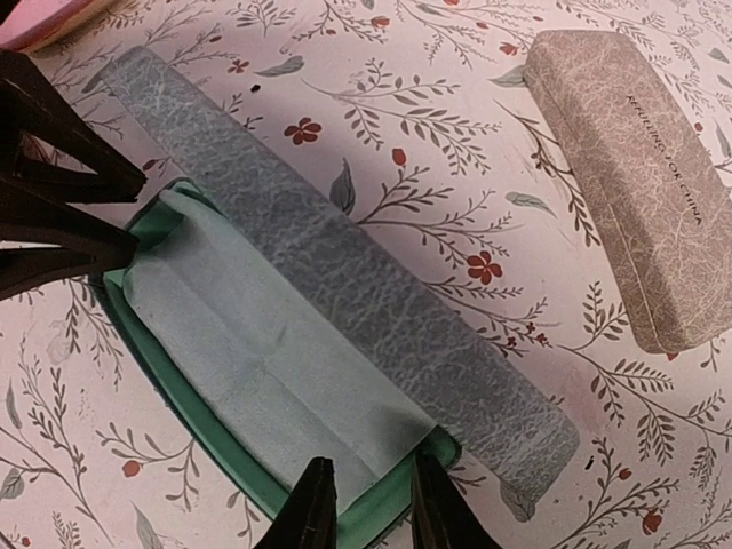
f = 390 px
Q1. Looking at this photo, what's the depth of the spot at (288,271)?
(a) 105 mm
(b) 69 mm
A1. b

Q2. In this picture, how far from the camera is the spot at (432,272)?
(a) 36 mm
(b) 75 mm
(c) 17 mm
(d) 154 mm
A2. d

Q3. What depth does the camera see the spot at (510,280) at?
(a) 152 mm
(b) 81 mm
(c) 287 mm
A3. a

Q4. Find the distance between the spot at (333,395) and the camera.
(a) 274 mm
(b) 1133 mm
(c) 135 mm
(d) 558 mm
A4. c

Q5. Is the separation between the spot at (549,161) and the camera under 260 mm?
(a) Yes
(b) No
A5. a

